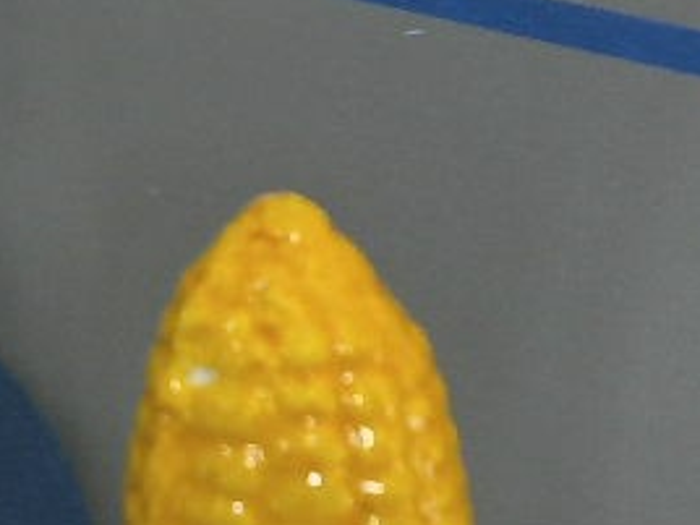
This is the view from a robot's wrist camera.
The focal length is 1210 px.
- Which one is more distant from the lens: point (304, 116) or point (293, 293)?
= point (304, 116)
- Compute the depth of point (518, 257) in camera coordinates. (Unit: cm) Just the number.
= 28.7
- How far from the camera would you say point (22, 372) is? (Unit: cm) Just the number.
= 29.8
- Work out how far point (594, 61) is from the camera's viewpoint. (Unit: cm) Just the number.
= 28.1
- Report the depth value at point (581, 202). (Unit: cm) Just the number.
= 28.5
